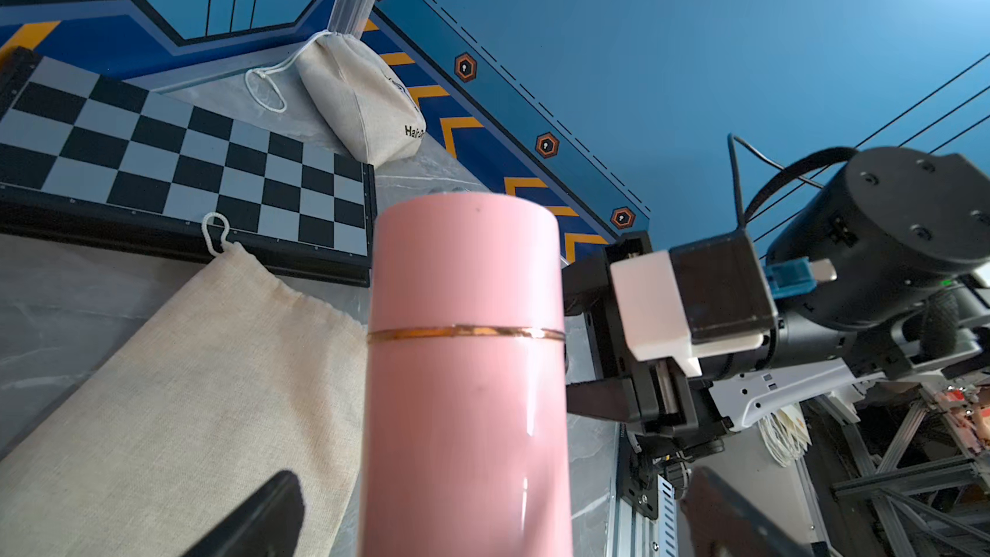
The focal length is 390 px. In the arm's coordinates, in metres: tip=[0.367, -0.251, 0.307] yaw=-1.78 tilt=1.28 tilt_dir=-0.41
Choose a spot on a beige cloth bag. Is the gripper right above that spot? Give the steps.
Beige cloth bag: at (226, 396)
Where the gripper would land: (496, 489)
Error right in the image ≈ -0.074 m
Error up in the image ≈ 0.120 m
Image right, in the arm's axes = (cos(yaw), sin(yaw)) = (cos(-1.78), sin(-1.78)) = (-0.208, -0.978)
Image up, in the arm's axes = (-sin(yaw), cos(yaw)) = (0.978, -0.208)
Move = error right * image right + error up * image up = -0.074 * (-0.208, -0.978) + 0.120 * (0.978, -0.208) = (0.133, 0.047) m
Goal = tip + move = (0.367, -0.251) + (0.133, 0.047) = (0.500, -0.204) m
Distance to move = sqrt(0.133^2 + 0.047^2) = 0.141 m
Lined up (within 0.02 m)? 0.141 >= 0.02, so no
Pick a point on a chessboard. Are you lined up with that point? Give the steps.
Chessboard: at (83, 159)
Where the gripper would land: (496, 489)
Error right in the image ≈ -0.240 m
Error up in the image ≈ 0.252 m
Image right, in the arm's axes = (cos(yaw), sin(yaw)) = (cos(-1.78), sin(-1.78)) = (-0.208, -0.978)
Image up, in the arm's axes = (-sin(yaw), cos(yaw)) = (0.978, -0.208)
Move = error right * image right + error up * image up = -0.240 * (-0.208, -0.978) + 0.252 * (0.978, -0.208) = (0.296, 0.182) m
Goal = tip + move = (0.367, -0.251) + (0.296, 0.182) = (0.663, -0.069) m
Distance to move = sqrt(0.296^2 + 0.182^2) = 0.347 m
Lined up (within 0.02 m)? 0.347 >= 0.02, so no
